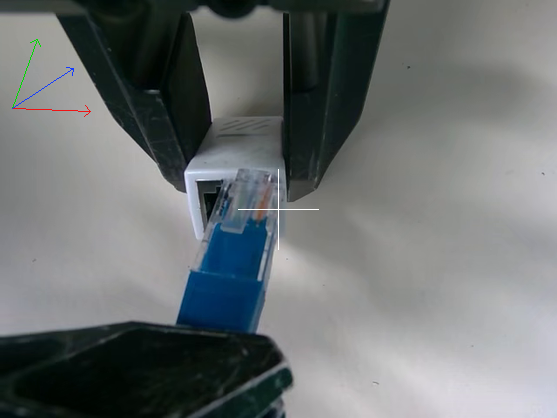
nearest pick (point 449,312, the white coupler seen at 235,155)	white coupler seen at 235,155
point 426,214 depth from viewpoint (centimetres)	10
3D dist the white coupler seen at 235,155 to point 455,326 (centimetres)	9
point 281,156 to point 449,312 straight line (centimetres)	8
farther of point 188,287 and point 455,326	point 455,326
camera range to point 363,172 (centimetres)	10
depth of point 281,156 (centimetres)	8
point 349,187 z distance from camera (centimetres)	10
